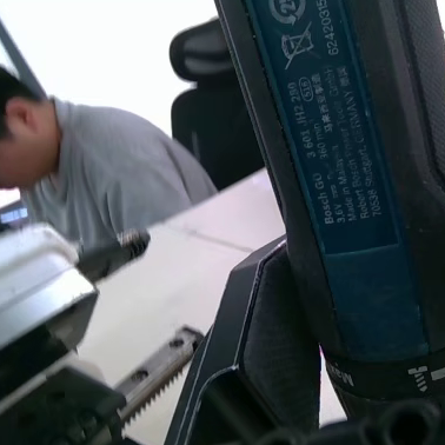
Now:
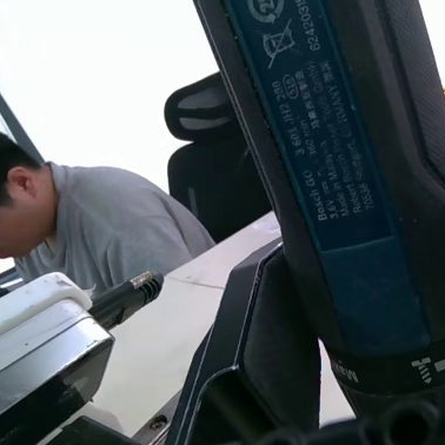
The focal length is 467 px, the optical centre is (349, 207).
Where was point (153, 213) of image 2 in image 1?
[155, 158]
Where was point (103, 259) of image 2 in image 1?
[103, 200]
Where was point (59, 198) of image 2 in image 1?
[62, 135]
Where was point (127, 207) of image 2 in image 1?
[129, 150]
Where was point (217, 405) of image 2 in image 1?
on the gripper
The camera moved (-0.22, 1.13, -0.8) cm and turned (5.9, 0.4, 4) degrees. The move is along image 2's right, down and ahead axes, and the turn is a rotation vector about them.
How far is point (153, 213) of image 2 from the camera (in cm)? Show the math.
Same point in image 1: (155, 158)
Lens distortion: small
With the camera's turn undone = (155, 158) rotated by (-5.9, -0.4, -4) degrees = (151, 220)
Disparity in y = 220 - 213 = 7 px, too small to triangulate
Estimated depth ≈ 91.0 cm
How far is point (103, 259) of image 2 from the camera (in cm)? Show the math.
Same point in image 1: (103, 200)
Lens distortion: small
With the camera's turn undone = (103, 200) rotated by (-5.9, -0.4, -4) degrees = (99, 266)
Disparity in y = 266 - 259 = 7 px, too small to triangulate
Estimated depth ≈ 87.2 cm
